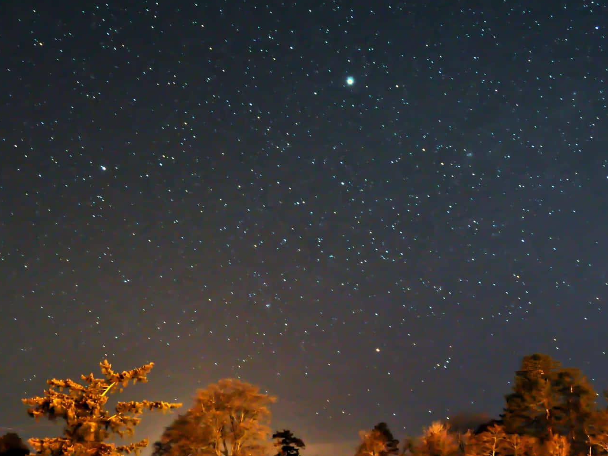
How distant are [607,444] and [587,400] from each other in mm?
6676

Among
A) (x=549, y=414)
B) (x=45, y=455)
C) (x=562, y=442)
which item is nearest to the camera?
(x=45, y=455)

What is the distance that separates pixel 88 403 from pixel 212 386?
18.1 m

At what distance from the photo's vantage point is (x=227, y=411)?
4252 cm

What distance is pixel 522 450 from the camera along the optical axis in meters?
39.6

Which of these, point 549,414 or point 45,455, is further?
point 549,414

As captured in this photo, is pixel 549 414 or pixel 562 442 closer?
pixel 562 442

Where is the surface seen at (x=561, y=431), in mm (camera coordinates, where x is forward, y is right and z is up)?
(45341, 20034, -15816)

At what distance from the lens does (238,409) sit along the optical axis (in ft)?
140

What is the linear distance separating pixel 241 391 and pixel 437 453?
1693 centimetres

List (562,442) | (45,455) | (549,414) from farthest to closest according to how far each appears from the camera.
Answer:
(549,414) → (562,442) → (45,455)

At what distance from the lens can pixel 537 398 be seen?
154 ft

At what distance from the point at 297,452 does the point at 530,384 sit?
2260 centimetres

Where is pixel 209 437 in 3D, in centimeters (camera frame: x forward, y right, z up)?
(4177, -657, -1470)

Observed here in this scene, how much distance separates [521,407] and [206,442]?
25222 mm

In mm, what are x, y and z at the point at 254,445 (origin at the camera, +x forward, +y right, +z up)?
(41789, -3436, -15345)

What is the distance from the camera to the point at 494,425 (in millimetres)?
46718

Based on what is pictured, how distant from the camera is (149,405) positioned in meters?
26.5

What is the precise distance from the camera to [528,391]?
47788 mm

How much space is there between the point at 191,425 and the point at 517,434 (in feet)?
76.0

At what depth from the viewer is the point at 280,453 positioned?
5544cm

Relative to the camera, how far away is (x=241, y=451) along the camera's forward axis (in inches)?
1632
